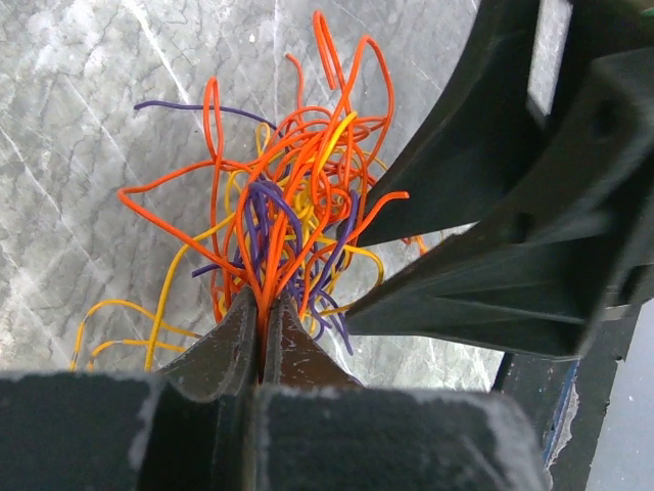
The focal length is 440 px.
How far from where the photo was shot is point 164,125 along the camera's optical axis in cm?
19.4

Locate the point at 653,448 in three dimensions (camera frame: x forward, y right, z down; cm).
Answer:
(39.9, 27.8, 17.4)

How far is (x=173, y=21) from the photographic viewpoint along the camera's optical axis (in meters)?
0.200

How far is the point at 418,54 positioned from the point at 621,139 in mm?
217

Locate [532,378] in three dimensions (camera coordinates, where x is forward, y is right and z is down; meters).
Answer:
(0.322, 0.144, 0.094)

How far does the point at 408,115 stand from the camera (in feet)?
0.908

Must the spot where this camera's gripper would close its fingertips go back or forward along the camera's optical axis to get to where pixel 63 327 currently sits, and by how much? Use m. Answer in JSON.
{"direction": "forward", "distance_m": 0.019}

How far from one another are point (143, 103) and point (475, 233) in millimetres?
150

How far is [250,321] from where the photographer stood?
0.110 metres

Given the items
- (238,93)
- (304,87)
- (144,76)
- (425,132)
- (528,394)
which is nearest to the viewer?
(425,132)

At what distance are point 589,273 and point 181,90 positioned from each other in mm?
177

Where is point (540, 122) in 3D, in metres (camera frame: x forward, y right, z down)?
(0.165, 0.076, -0.044)

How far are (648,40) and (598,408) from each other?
1.114 feet

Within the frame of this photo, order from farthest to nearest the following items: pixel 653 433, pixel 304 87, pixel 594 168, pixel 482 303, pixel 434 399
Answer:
1. pixel 653 433
2. pixel 304 87
3. pixel 482 303
4. pixel 594 168
5. pixel 434 399

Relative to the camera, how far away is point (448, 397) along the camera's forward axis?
0.112ft

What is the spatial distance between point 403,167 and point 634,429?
0.358 metres

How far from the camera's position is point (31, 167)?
0.538 feet

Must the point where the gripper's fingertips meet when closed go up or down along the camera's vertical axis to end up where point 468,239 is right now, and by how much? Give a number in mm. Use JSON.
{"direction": "up", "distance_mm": 20}

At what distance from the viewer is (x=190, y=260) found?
196 mm

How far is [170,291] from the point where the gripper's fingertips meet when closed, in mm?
66

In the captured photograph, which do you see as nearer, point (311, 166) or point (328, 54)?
point (311, 166)

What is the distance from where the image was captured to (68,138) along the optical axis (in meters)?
0.172

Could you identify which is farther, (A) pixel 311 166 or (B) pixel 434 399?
(A) pixel 311 166

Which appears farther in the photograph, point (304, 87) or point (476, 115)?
point (304, 87)

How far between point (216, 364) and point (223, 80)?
0.552 feet

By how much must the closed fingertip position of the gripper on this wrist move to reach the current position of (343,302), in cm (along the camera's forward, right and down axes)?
(9.3, 2.8, 1.2)

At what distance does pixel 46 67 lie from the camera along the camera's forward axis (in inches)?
6.68
